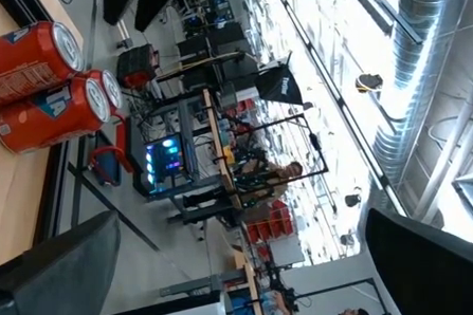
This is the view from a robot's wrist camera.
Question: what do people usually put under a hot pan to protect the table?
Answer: a trivet

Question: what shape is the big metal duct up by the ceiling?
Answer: It's a long round tube.

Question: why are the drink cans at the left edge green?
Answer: They're not green, they're red.

Question: How far is the red cans at (29, 80) from the end effector fingertips?
Answer: 346mm

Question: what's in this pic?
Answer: A sideways view of a busy workshop or lab, with drink cans on a wooden surface at the left, cluttered workbenches in the middle and bright windows beyond.

